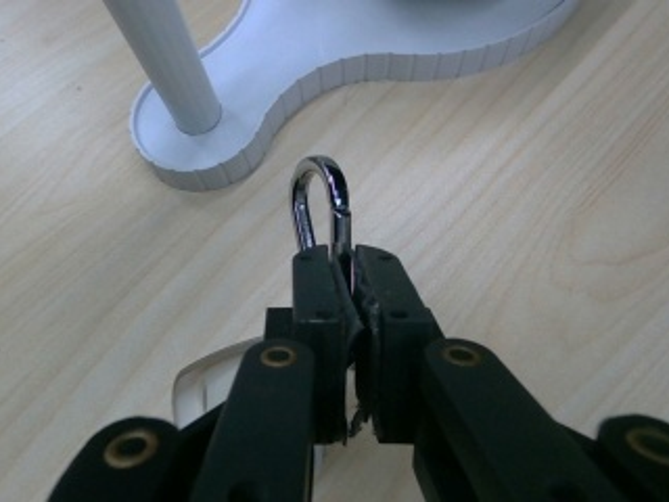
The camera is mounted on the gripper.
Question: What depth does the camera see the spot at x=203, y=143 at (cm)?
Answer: Around 17.9 centimetres.

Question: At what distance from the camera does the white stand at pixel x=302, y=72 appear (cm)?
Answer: The depth is 18.5 centimetres.

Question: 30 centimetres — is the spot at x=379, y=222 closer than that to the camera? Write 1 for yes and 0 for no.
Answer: 1

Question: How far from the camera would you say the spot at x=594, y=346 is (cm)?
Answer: 16.0 centimetres or so.

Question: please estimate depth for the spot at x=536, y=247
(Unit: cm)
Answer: About 17.2 centimetres from the camera.

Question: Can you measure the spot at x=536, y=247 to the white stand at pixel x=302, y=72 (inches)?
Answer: The distance is about 4.5 inches.

